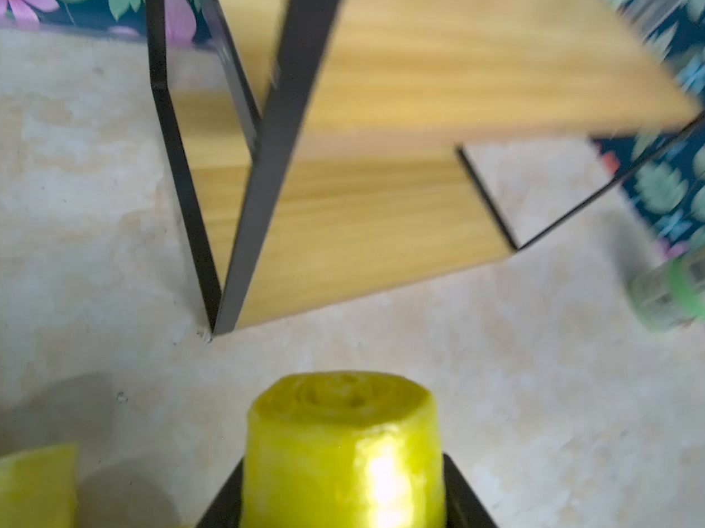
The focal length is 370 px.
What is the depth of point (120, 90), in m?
0.310
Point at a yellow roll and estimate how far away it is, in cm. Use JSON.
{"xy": [341, 523], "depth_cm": 6.2}
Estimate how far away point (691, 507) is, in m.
0.331
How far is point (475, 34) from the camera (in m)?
0.182
